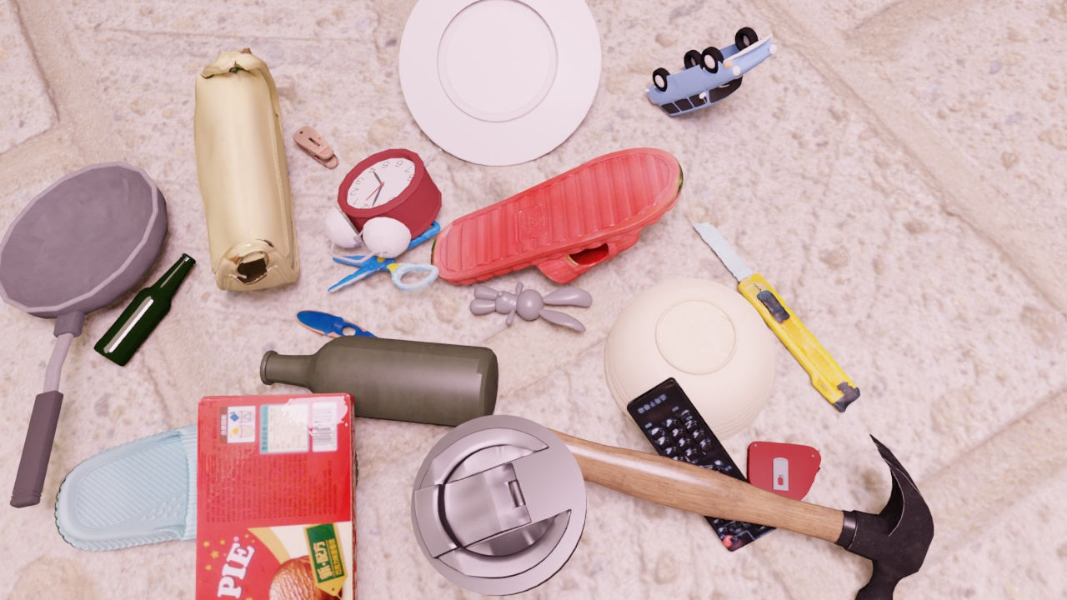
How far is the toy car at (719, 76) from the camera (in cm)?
73.2
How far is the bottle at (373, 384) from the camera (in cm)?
67.5
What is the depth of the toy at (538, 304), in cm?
71.1
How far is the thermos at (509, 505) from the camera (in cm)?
54.5
